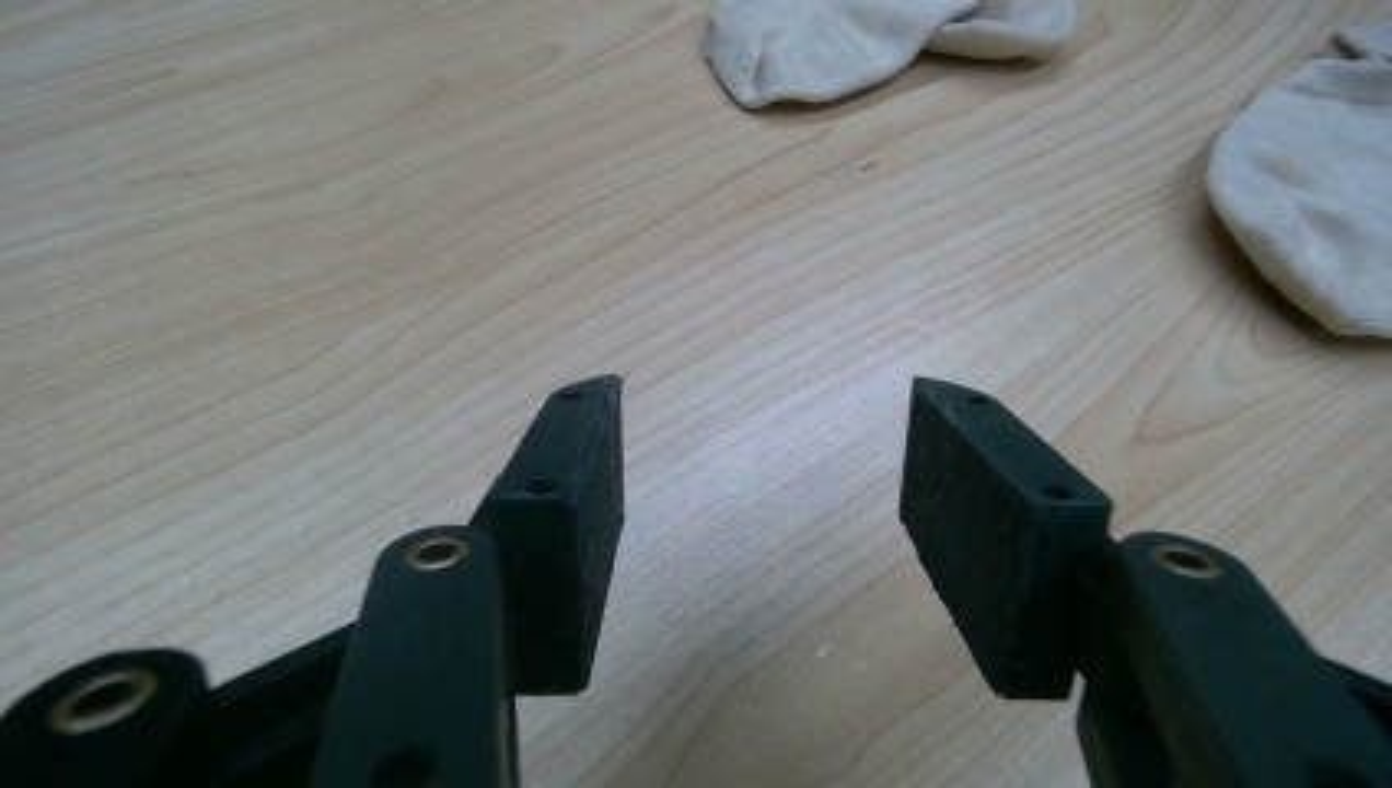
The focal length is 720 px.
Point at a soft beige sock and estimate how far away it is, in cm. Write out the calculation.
Position in the image: (796, 50)
Opposite edges: (707, 54), (1045, 54)
Size in pixels = 1045 - 707 = 338 px
Actual size ≈ 11.4 cm
Depth = focal length · actual size / size in pixels = 720 · 11.4 / 338 = 24.3 cm
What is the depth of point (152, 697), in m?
0.05
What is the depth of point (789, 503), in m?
0.15
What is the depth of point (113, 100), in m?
0.23
